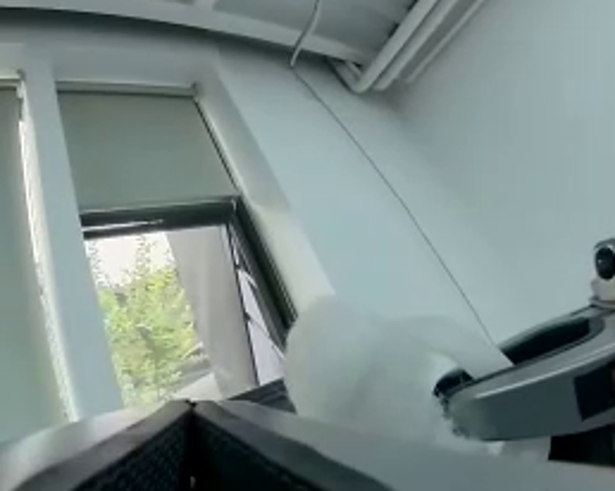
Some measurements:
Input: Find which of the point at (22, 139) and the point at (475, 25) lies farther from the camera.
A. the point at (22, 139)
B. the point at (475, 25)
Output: B
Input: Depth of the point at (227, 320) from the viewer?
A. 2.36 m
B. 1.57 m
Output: B
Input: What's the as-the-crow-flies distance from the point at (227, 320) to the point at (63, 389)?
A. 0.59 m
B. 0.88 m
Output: B
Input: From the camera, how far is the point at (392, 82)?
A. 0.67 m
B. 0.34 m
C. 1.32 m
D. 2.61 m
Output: D
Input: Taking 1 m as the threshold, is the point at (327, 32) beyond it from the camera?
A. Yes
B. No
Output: A
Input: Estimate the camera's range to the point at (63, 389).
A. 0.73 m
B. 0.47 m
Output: A
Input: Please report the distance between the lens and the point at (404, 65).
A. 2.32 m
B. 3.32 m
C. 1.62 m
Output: A
